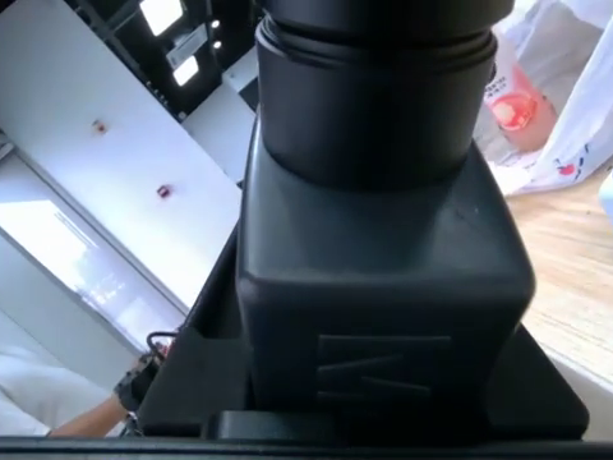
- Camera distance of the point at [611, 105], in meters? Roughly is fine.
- approx. 0.38 m
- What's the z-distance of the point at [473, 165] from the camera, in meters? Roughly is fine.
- approx. 0.07 m
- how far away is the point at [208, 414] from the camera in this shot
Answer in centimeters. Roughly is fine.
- approx. 7 cm
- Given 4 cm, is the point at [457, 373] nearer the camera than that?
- no
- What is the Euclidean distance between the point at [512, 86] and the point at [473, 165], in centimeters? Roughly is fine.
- approx. 53 cm
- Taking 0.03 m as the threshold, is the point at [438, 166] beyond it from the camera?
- yes
